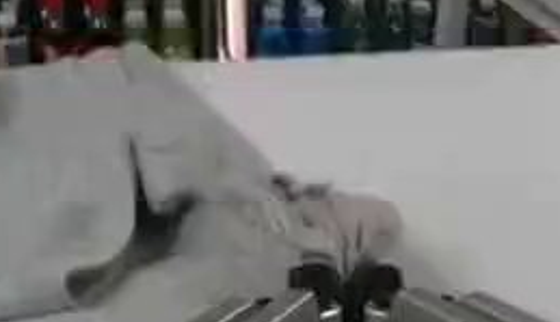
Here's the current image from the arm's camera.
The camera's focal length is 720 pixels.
depth from camera for point (x=42, y=57)
Use centimeters.
Answer: 131.7
depth from camera for point (x=539, y=158)
Use centimeters.
Answer: 45.9
depth from camera for point (x=40, y=24)
Use centimeters.
Answer: 129.3
depth from camera for point (x=398, y=22)
Use centimeters.
Answer: 139.3
depth from camera for point (x=507, y=126)
Use centimeters.
Answer: 49.8
depth from camera for point (x=46, y=161)
Use centimeters.
Answer: 42.3
Let me know the depth of point (x=61, y=204). Use centimeters.
Answer: 38.3
